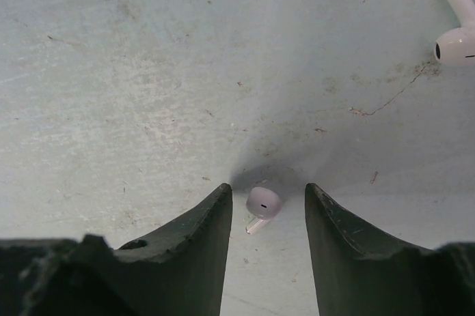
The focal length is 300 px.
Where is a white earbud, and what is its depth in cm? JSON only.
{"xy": [264, 202], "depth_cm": 14.5}
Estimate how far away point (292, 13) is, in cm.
11.4
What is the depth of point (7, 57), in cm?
12.9
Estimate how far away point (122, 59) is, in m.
0.126
